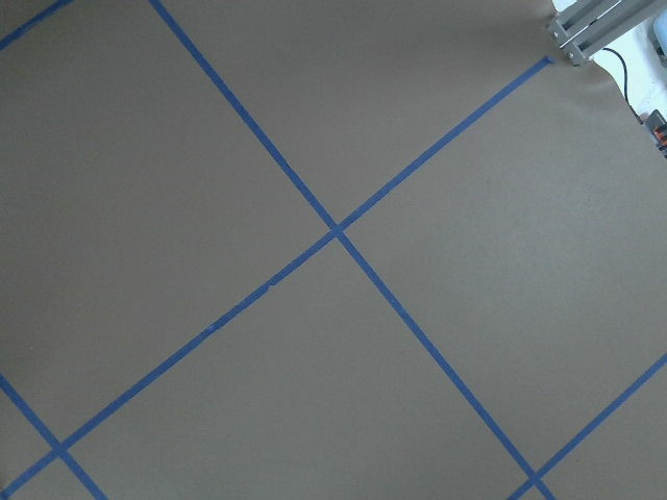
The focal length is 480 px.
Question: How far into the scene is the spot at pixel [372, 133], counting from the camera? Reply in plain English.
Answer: Its depth is about 23.1 inches.

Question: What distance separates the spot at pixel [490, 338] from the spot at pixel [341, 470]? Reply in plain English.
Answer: The distance is about 9.4 inches.

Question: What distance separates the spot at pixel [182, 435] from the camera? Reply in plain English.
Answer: Maybe 21.7 inches.

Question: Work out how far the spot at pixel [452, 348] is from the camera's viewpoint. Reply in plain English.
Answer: That's 23.3 inches.

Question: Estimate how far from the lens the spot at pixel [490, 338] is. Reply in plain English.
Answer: That's 23.5 inches.

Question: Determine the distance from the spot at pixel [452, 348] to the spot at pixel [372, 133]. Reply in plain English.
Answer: Somewhere around 11.0 inches.

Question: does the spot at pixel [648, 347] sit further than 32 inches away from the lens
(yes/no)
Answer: No

